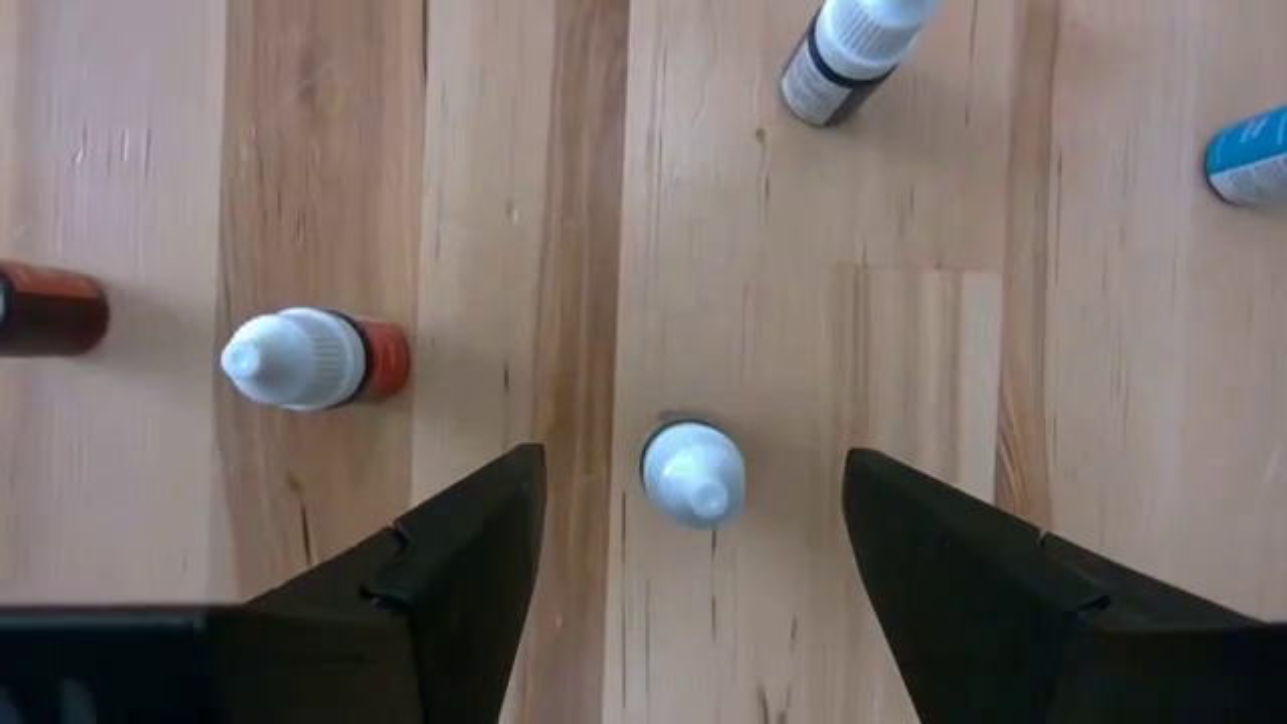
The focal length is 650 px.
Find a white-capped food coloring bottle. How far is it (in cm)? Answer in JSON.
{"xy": [692, 477], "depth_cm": 10.3}
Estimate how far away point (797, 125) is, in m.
0.144
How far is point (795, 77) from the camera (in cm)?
13.4
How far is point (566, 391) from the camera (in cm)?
14.2
